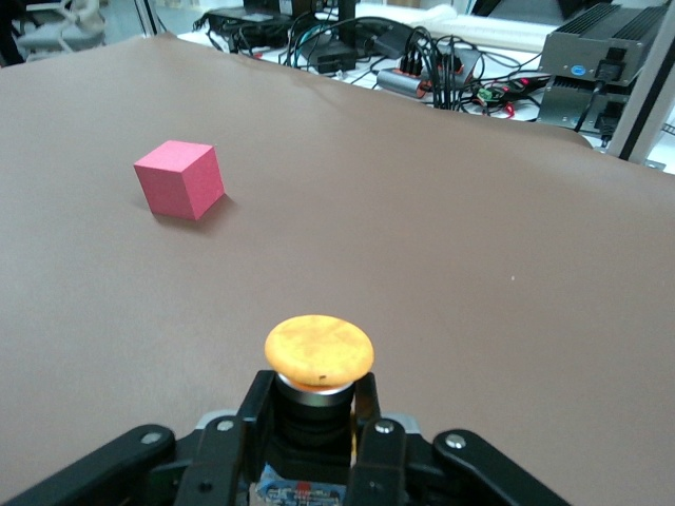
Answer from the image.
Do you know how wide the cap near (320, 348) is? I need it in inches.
Approx. 1.5 inches

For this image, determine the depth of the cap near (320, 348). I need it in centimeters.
Approx. 14.3 centimeters

